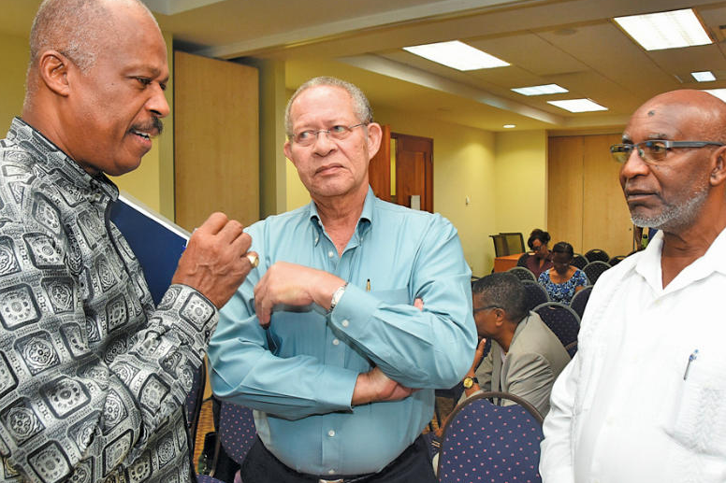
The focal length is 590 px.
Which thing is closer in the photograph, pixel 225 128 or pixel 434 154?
pixel 225 128

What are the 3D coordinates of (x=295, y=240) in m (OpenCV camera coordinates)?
(-0.18, 0.00, 1.60)

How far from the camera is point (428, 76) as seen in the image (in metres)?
8.72

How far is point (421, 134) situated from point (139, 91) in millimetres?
10751

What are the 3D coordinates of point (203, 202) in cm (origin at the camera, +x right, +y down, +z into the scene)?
(-171, -42, 637)

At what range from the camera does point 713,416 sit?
1.27 metres

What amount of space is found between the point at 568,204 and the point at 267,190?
394 inches

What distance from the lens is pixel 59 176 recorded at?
0.98m

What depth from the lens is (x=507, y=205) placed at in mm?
14453

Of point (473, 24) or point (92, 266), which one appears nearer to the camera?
point (92, 266)

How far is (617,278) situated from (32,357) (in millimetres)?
1426

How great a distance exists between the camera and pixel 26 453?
0.79 meters

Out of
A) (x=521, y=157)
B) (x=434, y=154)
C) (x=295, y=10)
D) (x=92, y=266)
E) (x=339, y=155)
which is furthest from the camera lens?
(x=521, y=157)

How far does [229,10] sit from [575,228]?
457 inches

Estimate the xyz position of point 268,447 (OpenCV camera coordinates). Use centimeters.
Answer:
(-24, 53, 151)

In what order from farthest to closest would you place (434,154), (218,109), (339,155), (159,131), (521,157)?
(521,157)
(434,154)
(218,109)
(339,155)
(159,131)

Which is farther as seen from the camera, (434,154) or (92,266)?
(434,154)

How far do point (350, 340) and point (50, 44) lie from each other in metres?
0.83

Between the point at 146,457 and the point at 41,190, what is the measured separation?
1.59 feet

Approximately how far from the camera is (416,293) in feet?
4.80

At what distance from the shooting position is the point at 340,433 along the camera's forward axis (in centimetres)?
140

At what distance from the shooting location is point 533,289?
485cm

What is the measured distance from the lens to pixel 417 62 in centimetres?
799
